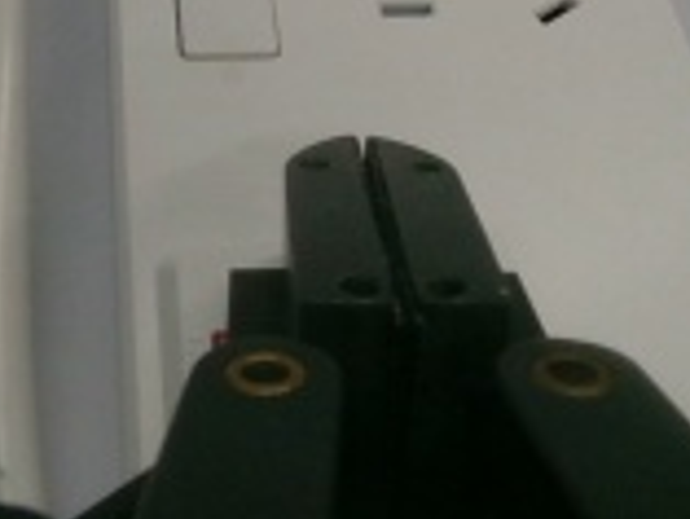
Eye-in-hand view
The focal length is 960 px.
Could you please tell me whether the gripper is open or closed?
Almost fully closed

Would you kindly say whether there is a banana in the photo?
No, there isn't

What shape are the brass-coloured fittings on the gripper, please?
Round rings

Say the depth of the spot near <560, 54>. I need it in centimetres.
14

Is the spot at <525, 494> further back in the scene than the spot at <498, 195>? Return a boolean.
False

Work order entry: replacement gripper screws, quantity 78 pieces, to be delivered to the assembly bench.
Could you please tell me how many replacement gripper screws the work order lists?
The work order lists 78 pieces.

